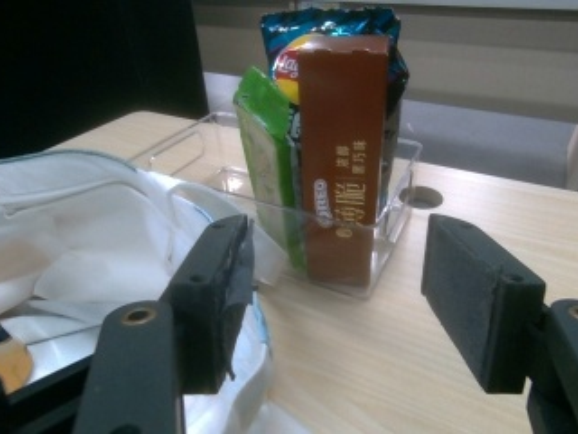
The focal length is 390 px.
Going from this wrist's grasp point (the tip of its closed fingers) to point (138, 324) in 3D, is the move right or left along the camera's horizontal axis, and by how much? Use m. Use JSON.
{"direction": "left", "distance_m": 0.037}

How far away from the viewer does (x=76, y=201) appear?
285 millimetres

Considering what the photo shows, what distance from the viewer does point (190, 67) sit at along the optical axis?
1407 mm

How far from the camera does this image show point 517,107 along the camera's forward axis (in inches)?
53.30

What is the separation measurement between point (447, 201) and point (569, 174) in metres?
1.46

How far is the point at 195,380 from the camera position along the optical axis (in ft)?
0.24

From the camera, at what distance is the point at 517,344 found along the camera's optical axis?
0.228 feet

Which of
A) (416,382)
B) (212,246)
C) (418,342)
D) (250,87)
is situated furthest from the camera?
(250,87)

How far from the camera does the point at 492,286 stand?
6.9 centimetres

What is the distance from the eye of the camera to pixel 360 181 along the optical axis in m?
0.27

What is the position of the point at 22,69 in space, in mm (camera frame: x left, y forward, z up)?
(809, 1213, 448)

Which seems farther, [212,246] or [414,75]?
[414,75]

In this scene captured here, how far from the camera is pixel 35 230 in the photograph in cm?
32.8

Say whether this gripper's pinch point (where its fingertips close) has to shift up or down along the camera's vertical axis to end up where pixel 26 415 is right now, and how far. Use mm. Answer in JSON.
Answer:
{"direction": "down", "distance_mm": 22}

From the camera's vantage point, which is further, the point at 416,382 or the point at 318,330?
the point at 318,330

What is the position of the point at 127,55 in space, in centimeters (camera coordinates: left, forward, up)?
(59.6, 146.5, 59.7)

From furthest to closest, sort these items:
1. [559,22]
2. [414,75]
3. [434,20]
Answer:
[414,75] > [434,20] > [559,22]

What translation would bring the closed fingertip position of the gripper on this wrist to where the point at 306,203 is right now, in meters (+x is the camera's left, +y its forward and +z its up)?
(0.000, 0.178, 0.017)

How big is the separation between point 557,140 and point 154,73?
186.1 cm

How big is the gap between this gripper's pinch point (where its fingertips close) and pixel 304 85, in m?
0.15

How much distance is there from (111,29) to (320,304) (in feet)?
4.77

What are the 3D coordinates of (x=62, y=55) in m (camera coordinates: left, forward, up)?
(0.737, 1.296, 0.527)

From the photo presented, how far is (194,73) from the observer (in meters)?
1.41

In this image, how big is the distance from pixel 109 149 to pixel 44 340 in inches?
14.47

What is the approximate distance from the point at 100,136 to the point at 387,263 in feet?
1.68

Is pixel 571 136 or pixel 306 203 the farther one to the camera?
pixel 571 136

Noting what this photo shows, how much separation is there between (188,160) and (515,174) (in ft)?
5.12
